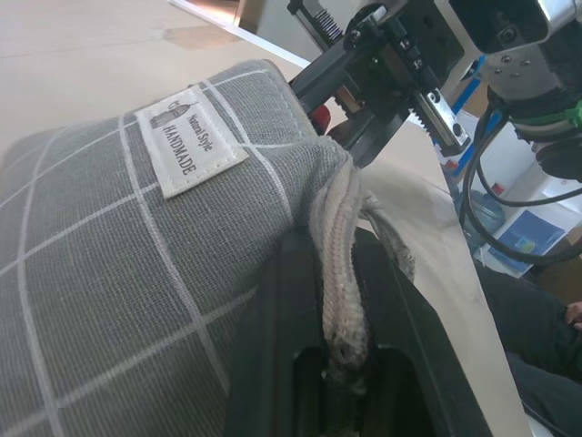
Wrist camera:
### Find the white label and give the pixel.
(x=189, y=137)

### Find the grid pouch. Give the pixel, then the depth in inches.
(x=119, y=263), 3in

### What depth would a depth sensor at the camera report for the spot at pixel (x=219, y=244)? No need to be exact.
4in

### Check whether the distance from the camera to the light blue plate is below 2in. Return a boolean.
This photo doesn't show any light blue plate.

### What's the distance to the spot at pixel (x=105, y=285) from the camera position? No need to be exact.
3in

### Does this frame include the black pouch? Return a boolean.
false

